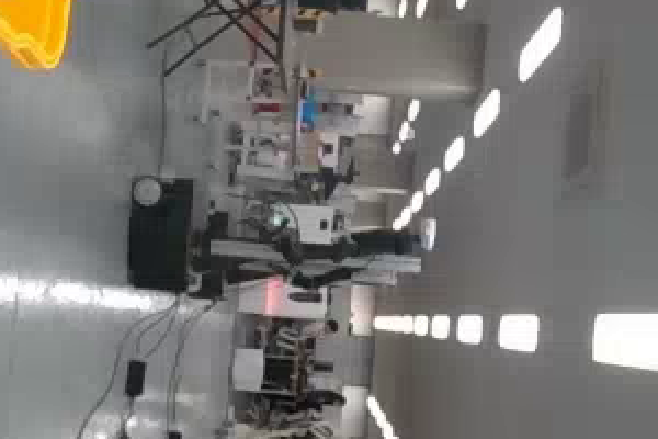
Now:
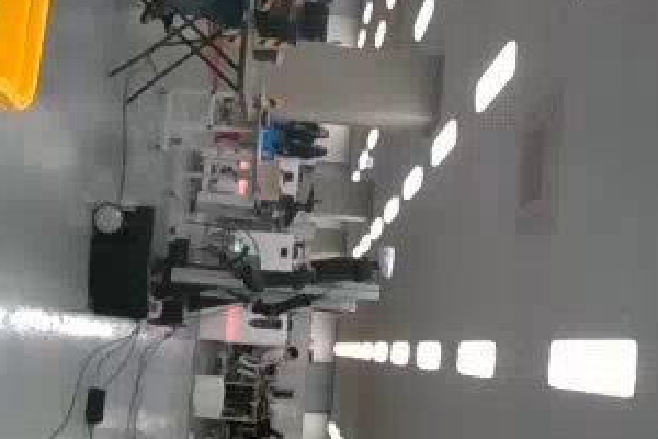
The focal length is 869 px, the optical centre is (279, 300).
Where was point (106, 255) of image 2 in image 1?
[144, 228]
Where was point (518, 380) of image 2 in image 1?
[562, 355]
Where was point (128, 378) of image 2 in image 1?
[168, 351]
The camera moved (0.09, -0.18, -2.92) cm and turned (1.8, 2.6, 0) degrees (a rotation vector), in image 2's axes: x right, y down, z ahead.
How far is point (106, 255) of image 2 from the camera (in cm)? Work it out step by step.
In image 1: (144, 228)
Lens distortion: small
Without the rotation = (144, 228) rotated by (-1.8, -2.6, 0) degrees = (104, 255)
Disparity in x = 104 - 106 = -2 px, too small to triangulate
Depth by eye ≈ 449.3 cm
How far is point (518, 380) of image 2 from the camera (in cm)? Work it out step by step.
In image 1: (562, 355)
Lens distortion: small
Without the rotation = (562, 355) rotated by (-1.8, -2.6, 0) degrees = (520, 382)
Disparity in x = 520 - 518 = 2 px, too small to triangulate
Depth by eye ≈ 585.1 cm
